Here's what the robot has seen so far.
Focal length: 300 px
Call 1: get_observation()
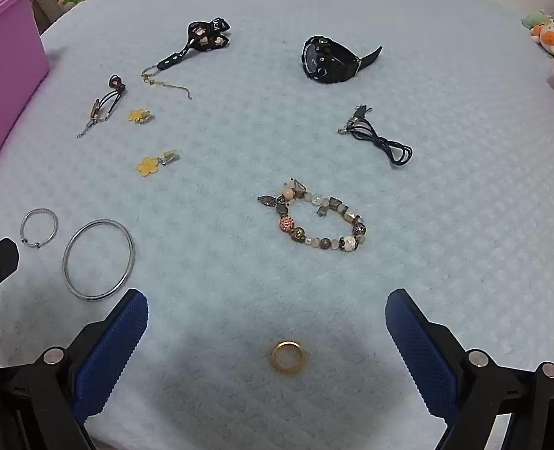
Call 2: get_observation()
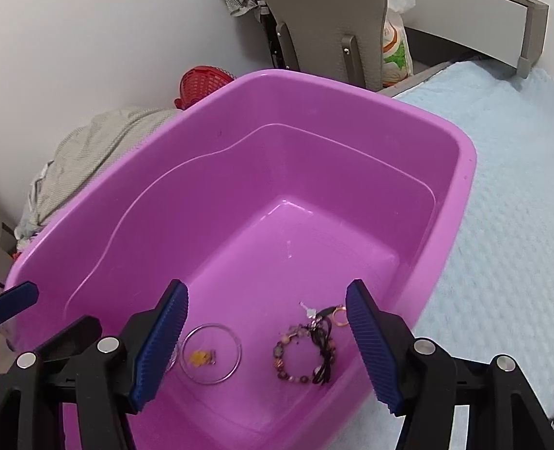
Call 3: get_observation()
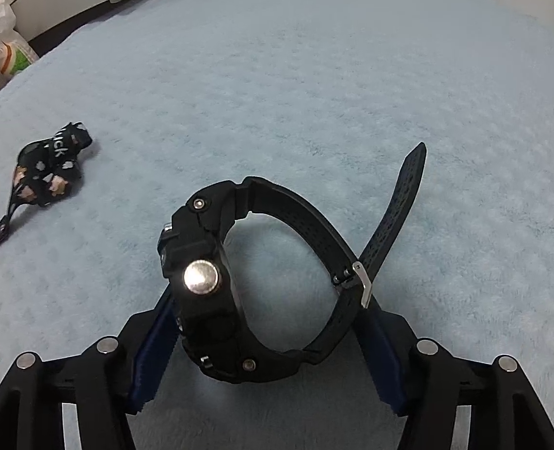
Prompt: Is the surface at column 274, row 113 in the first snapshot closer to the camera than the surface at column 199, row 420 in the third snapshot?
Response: No.

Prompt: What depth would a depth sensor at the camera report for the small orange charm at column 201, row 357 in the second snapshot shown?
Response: 30.4 centimeters.

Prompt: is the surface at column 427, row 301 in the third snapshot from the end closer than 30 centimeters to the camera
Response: Yes.

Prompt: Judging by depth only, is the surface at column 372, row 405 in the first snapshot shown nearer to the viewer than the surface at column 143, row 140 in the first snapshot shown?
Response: Yes.

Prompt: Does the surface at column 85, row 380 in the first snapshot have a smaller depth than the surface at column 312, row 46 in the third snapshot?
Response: Yes.

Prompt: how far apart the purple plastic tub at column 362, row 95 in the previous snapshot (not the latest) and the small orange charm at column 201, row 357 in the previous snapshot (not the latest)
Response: 31.9 centimeters.

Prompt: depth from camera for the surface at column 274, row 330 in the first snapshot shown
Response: 19.5 centimeters.

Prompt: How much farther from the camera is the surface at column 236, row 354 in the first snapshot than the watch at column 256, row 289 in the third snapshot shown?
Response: 6.5 centimeters.

